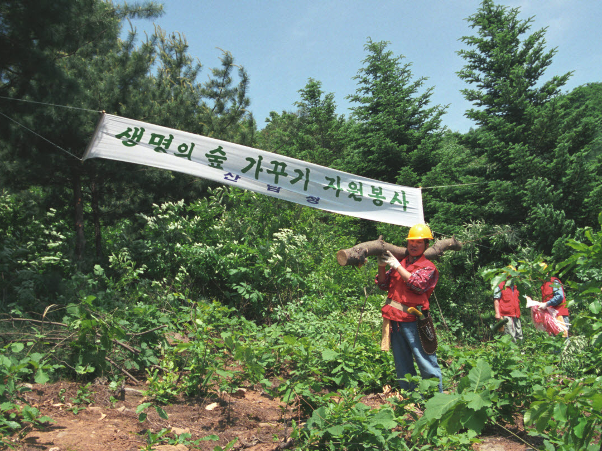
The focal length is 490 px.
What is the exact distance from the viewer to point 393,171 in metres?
12.2

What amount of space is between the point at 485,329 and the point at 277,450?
7.06m

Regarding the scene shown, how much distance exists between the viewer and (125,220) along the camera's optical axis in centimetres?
778

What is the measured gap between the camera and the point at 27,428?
3111 millimetres

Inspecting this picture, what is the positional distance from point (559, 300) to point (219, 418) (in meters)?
4.80

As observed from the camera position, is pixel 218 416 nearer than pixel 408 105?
Yes

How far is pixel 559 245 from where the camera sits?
8.74m

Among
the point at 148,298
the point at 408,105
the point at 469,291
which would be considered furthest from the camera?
the point at 408,105

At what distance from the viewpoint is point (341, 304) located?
712 cm

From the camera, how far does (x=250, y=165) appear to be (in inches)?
226

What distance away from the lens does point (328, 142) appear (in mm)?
20853

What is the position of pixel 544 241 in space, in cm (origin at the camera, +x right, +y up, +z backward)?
(454, -29, -938)

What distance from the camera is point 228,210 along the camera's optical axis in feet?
26.7

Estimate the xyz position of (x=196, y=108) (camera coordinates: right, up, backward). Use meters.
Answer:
(-2.22, 2.46, -10.34)

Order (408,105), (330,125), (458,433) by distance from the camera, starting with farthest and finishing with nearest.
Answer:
(330,125) > (408,105) > (458,433)

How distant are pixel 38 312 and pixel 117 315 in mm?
1216

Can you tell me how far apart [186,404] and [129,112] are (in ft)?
15.9

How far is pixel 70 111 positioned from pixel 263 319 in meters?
3.77

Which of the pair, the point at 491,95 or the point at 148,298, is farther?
the point at 491,95

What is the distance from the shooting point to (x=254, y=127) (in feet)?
41.6

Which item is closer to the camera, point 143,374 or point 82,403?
point 82,403

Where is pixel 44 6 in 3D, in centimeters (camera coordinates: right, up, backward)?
(-251, 215, -475)

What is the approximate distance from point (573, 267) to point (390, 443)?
1.37 m
